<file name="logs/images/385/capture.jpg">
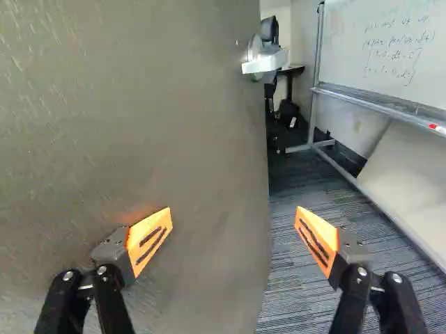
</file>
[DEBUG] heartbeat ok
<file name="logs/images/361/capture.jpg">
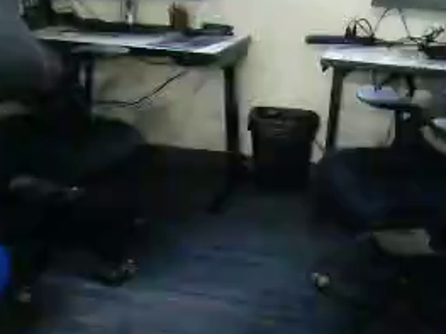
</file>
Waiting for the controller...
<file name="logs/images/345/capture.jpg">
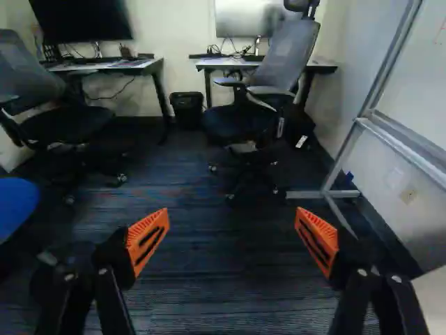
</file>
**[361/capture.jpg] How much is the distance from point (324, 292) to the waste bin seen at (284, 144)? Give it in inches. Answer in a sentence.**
The segment joining point (324, 292) and the waste bin seen at (284, 144) has a length of 37.9 inches.

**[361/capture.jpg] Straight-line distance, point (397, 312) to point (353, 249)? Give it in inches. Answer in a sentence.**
The direct distance between point (397, 312) and point (353, 249) works out to 16.8 inches.

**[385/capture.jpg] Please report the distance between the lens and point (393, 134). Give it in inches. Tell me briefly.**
The distance between the lens and point (393, 134) is 40.1 inches.

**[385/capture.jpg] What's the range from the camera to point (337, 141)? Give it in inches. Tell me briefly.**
Point (337, 141) sits 70.1 inches from the camera.

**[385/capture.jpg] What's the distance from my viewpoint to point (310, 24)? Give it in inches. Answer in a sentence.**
The estimated depth of point (310, 24) from the camera is 72.7 inches.

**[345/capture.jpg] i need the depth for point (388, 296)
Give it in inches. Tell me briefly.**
The range from the camera to point (388, 296) is 3.8 inches.

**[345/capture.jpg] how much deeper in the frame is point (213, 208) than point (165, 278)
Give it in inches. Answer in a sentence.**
The offset in depth of point (213, 208) relative to point (165, 278) is 13.4 inches.

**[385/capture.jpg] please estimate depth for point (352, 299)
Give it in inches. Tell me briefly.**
From the lens, point (352, 299) is about 3.4 inches away.

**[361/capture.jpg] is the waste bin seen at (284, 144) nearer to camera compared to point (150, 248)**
no

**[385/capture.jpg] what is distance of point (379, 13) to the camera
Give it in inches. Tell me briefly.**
Point (379, 13) appears at a camera distance of 30.8 inches.

